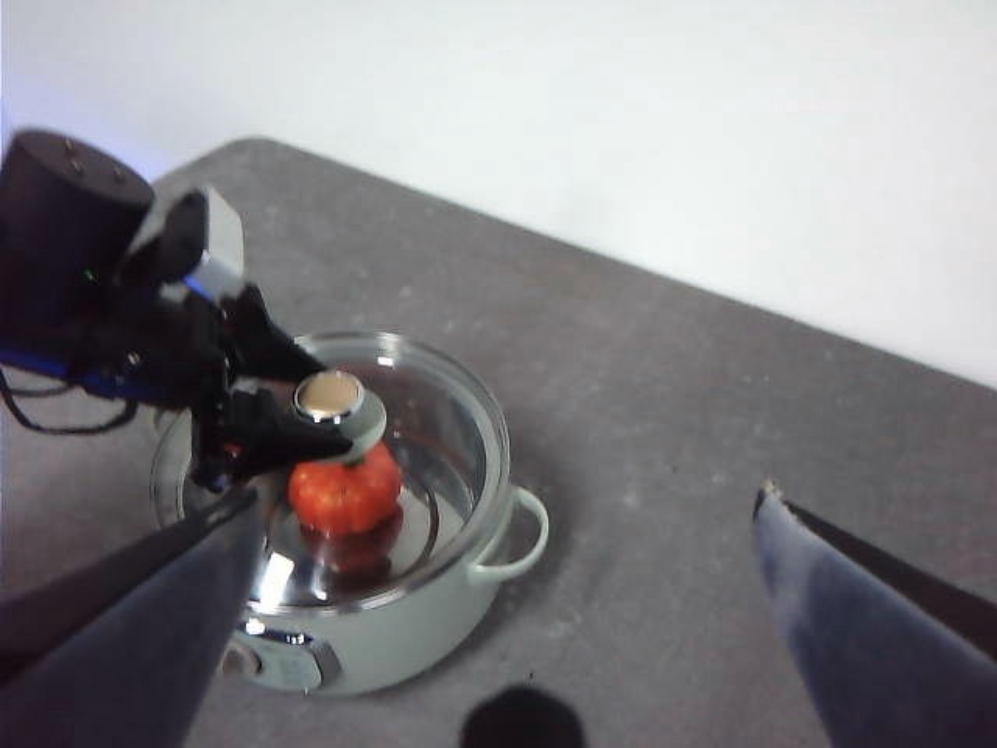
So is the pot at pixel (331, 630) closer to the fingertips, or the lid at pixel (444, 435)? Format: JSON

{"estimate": "pot"}

